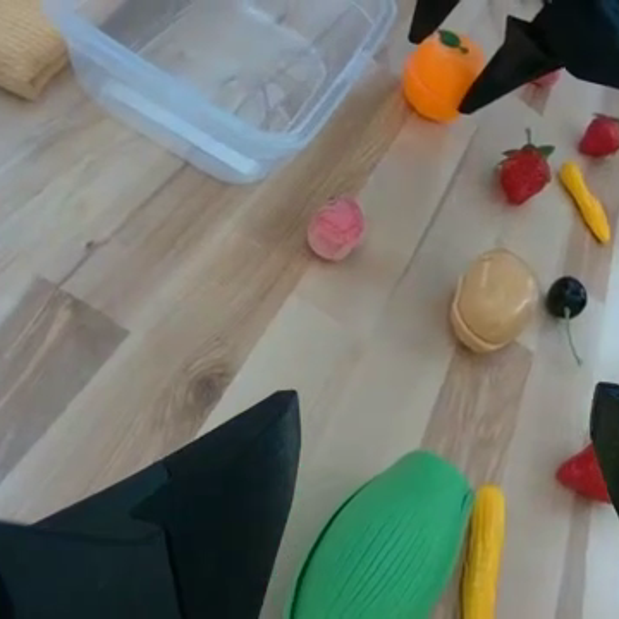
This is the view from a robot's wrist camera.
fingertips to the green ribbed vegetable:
10cm
